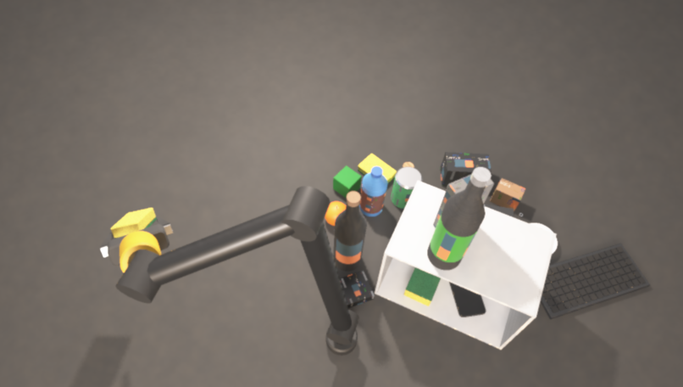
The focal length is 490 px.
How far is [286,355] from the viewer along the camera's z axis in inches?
46.30

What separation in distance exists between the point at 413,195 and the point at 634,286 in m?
0.659

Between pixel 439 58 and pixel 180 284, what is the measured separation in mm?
1161

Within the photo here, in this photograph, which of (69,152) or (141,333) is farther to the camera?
(69,152)

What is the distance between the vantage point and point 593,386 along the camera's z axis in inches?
45.73

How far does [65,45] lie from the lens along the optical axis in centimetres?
173.4

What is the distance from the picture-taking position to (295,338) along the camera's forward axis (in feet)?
3.934

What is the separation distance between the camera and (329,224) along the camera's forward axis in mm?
1377

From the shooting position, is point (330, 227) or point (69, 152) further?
point (69, 152)

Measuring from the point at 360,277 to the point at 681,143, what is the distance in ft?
3.811

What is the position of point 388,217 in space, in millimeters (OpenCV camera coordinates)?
(133, 68, 1396)

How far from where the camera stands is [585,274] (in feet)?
4.271

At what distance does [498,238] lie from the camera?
43.51 inches

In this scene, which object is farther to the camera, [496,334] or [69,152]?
[69,152]

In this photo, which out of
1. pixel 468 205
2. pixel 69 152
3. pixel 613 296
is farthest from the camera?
pixel 69 152

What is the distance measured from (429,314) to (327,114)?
2.361ft

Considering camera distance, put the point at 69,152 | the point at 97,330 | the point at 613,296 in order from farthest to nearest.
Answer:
1. the point at 69,152
2. the point at 613,296
3. the point at 97,330

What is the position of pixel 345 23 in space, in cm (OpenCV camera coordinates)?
(1.5, -64.0, 185.6)

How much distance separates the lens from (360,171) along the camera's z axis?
4.821 ft

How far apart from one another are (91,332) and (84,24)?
1.176 m

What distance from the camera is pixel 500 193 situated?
1.387 metres

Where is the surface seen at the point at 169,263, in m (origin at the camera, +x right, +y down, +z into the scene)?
(-0.258, 0.105, 0.742)

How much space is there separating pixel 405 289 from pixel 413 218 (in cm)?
21.6
